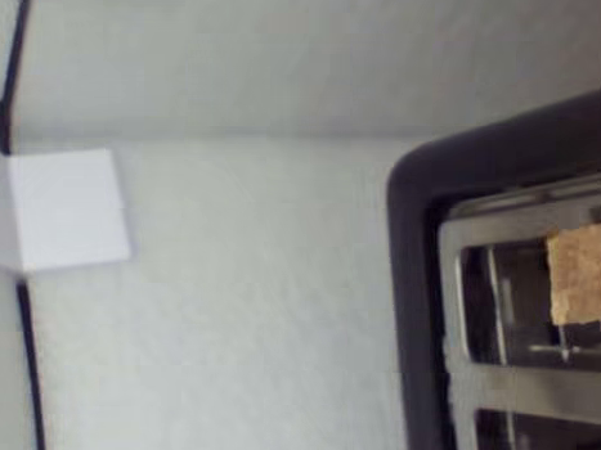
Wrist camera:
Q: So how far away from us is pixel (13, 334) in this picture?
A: Looks like 45.2cm.
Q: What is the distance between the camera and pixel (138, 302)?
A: I'd estimate 47.9cm.
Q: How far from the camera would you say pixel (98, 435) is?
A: I'd estimate 44.8cm.
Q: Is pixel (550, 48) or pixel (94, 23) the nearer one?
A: Should be pixel (94, 23).
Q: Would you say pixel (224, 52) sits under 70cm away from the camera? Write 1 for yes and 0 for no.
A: 1
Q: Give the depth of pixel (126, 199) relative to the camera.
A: Looks like 49.6cm.
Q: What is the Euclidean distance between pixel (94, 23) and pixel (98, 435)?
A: approx 18.6cm
